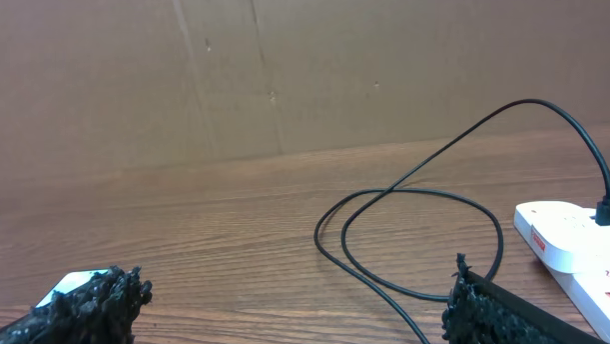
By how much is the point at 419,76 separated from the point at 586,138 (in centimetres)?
32.2

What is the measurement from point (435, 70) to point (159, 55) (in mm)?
508

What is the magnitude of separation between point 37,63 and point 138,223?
445 mm

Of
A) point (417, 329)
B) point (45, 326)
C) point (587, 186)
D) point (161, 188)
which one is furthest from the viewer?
point (161, 188)

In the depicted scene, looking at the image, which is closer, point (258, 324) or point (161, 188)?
point (258, 324)

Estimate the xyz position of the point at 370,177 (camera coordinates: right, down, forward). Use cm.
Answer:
(10.4, 0.8, 51.6)

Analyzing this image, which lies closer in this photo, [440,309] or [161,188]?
[440,309]

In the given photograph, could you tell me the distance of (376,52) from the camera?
554 millimetres

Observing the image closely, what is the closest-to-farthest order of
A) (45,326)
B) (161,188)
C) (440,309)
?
(45,326)
(440,309)
(161,188)

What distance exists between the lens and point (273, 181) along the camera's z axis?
1.845ft

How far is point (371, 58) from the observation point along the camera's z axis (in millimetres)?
560

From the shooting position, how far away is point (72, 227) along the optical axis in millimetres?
536

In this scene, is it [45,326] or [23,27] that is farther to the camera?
[23,27]

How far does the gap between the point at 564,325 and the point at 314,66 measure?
0.560 m

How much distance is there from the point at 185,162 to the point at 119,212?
0.186 m

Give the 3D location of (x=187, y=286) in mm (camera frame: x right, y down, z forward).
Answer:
(-134, 130, 367)

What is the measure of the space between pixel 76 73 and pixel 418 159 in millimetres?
693

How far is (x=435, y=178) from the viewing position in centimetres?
48.1

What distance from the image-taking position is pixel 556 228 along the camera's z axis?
28.0cm

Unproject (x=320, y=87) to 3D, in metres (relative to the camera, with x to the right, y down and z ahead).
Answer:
(0.029, -0.155, 0.594)

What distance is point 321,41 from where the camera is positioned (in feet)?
1.833

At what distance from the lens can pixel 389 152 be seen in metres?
0.586

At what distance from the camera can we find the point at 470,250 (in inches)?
13.60
